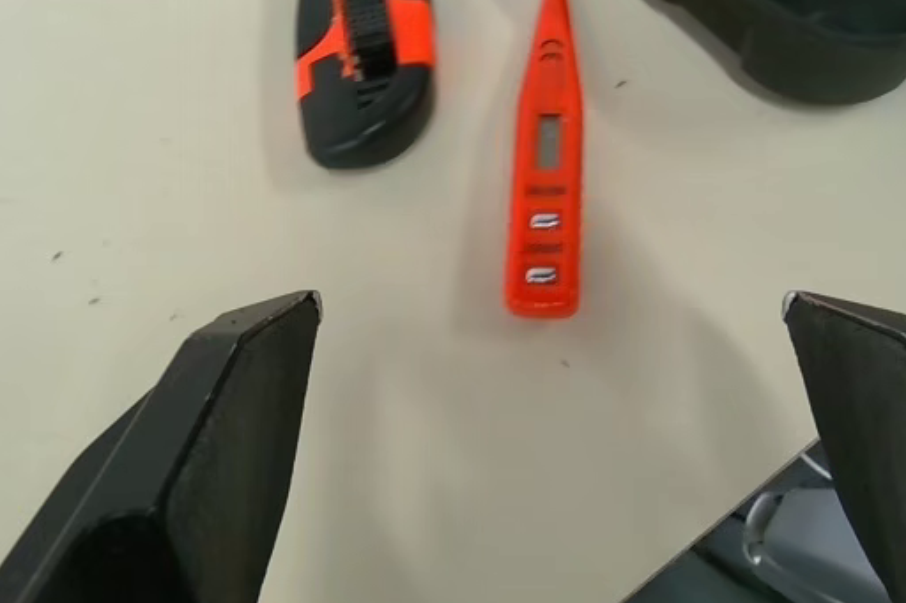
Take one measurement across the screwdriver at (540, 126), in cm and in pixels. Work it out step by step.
Real span ≈ 1.5 cm
Endpoints: (517, 126), (581, 128)
Apparent span = √((581 - 517)² + (128 - 126)²) = 64 px
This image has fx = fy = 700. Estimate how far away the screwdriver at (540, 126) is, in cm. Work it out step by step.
Depth = focal length · real span / apparent span = 700 · 1.5 / 64 = 16.4 cm
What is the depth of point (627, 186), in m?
0.17
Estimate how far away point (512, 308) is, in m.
0.16
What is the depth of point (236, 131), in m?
0.19
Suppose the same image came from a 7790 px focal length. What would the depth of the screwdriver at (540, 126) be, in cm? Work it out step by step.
Depth = focal length · real span / apparent span = 7790 · 1.5 / 64 = 182.6 cm
